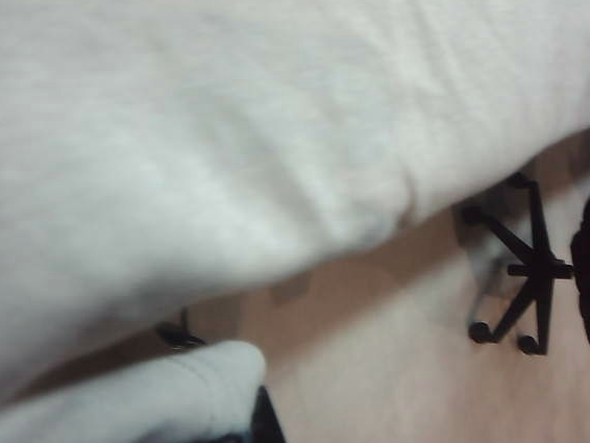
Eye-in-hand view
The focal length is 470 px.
distance between the brownish floor at column 386, row 378 and the spot at pixel column 533, row 317 (millimetres): 875
deeper of the spot at pixel column 270, row 276 and the brownish floor at column 386, row 378: brownish floor at column 386, row 378
nearest pick (the spot at pixel column 533, row 317, the spot at pixel column 300, row 423): spot at pixel column 300, row 423
sensor-to-spot at pixel column 498, row 193 distance (millimetres): 1634
